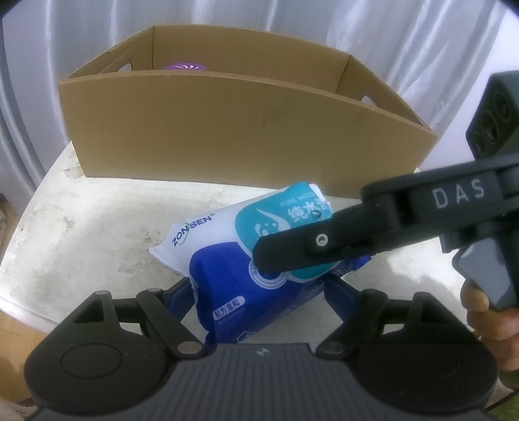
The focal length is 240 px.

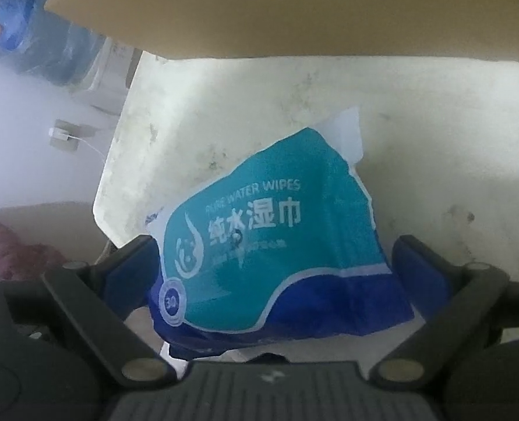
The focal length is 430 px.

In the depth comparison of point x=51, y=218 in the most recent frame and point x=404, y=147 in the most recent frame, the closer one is point x=404, y=147 in the most recent frame.
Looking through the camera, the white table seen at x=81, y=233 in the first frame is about 200 millimetres away.
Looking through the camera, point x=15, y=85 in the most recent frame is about 1174 millimetres away.
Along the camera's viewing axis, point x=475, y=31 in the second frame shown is 120 millimetres out.
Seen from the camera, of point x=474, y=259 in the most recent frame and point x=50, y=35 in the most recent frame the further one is point x=50, y=35 in the most recent frame.
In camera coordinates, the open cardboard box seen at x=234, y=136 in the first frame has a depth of 214 millimetres.
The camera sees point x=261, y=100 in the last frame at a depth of 248 millimetres.
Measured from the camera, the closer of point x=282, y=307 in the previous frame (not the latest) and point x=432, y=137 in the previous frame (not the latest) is point x=282, y=307 in the previous frame (not the latest).
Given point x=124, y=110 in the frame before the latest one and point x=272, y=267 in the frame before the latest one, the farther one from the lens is point x=124, y=110 in the frame before the latest one.
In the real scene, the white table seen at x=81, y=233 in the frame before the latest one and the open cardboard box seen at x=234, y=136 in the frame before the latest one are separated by 184 millimetres, point to point.
